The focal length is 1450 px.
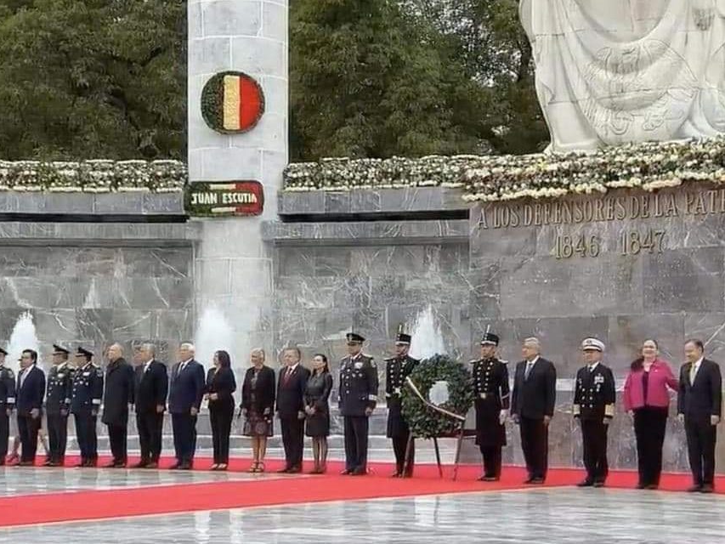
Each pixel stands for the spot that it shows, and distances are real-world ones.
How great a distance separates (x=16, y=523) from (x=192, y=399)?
24.0 ft

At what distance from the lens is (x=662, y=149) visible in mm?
15190

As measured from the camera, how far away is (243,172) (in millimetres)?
23420

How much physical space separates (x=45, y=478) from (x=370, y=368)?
12.1ft

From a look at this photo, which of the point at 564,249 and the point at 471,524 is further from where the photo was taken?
the point at 564,249

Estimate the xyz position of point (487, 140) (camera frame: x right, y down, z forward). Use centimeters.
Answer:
(309, -325, 3589)

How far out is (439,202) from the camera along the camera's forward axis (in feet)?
74.8

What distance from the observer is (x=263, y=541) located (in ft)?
26.8

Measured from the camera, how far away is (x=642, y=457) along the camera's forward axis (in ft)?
44.1

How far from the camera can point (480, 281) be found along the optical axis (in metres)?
16.8

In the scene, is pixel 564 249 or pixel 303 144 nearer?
pixel 564 249

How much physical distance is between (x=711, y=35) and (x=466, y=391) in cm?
473

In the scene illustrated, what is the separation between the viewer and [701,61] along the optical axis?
51.3 feet

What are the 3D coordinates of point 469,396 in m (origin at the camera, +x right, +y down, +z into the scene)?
(1.10, 1.28, 14.93)

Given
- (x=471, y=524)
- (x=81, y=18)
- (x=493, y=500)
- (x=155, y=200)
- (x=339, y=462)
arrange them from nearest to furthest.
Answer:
(x=471, y=524) → (x=493, y=500) → (x=339, y=462) → (x=155, y=200) → (x=81, y=18)

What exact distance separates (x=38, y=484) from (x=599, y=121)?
23.7 ft

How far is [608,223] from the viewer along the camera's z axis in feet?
51.4

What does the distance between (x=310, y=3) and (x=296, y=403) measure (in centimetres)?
1817

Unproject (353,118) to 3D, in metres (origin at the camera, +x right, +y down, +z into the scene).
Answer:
(-0.21, -3.43, 32.50)

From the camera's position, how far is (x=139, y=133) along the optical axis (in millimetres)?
33817

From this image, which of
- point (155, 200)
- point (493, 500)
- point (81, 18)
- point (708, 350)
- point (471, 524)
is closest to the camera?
point (471, 524)

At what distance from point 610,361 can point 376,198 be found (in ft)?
27.7
